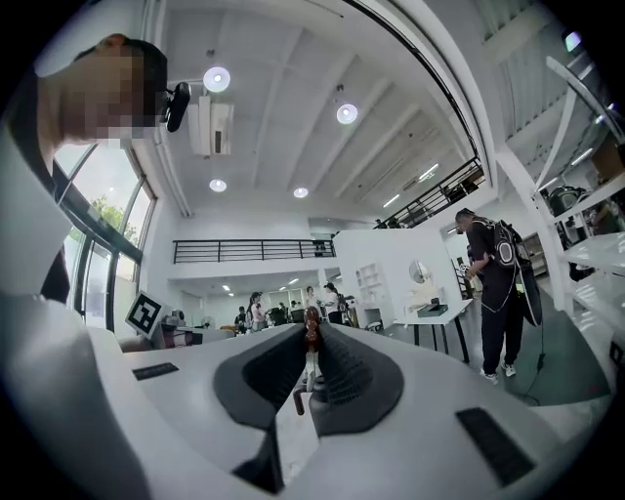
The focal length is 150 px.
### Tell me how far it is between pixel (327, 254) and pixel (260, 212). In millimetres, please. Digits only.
3262

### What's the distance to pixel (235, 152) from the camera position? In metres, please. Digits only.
3.880

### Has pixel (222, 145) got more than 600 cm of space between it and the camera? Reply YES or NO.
NO

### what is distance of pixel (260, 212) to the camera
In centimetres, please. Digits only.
543.4

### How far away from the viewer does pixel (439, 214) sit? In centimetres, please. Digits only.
350.3

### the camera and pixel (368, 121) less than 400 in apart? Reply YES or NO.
YES

